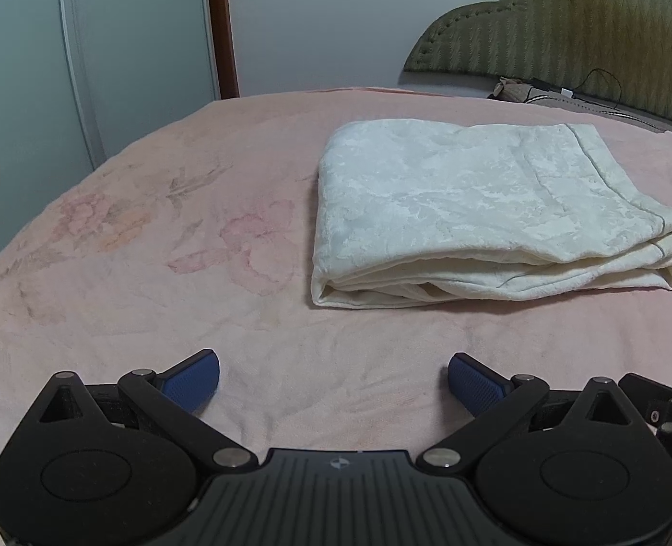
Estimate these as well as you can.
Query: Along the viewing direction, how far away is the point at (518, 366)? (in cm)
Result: Roughly 15.0 centimetres from the viewpoint.
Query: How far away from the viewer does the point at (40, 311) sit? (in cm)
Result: Close to 18.0 centimetres.
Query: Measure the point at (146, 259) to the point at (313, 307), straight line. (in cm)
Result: approx 12.9 centimetres
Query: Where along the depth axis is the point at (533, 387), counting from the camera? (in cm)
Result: Roughly 8.3 centimetres.
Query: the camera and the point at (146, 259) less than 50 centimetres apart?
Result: yep
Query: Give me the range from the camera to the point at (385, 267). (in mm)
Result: Depth: 167 millimetres.
